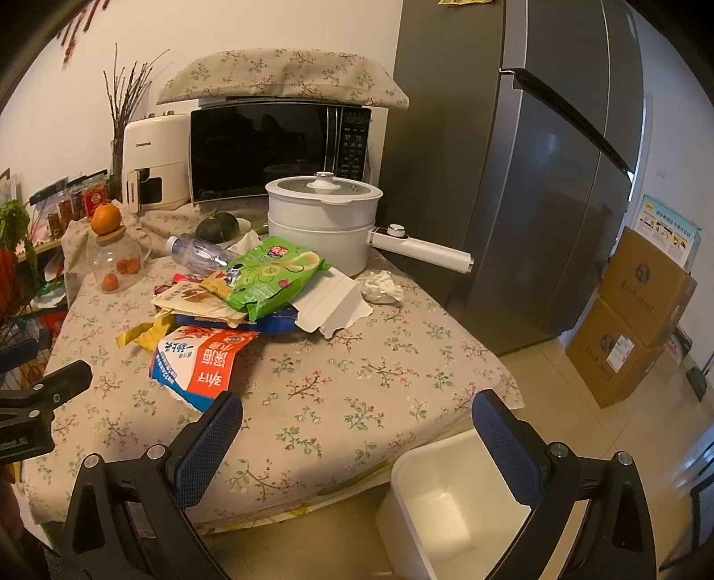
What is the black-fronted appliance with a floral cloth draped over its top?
It is a microwave oven.
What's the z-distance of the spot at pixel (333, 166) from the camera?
0.607 m
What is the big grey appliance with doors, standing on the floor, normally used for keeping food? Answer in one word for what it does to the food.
Cooling
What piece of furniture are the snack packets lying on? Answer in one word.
Table
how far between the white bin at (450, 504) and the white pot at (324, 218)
0.606 m
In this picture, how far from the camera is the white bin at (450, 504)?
0.443 m
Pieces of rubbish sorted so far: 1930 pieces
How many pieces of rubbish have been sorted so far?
So far, 1930 pieces of rubbish have been sorted.
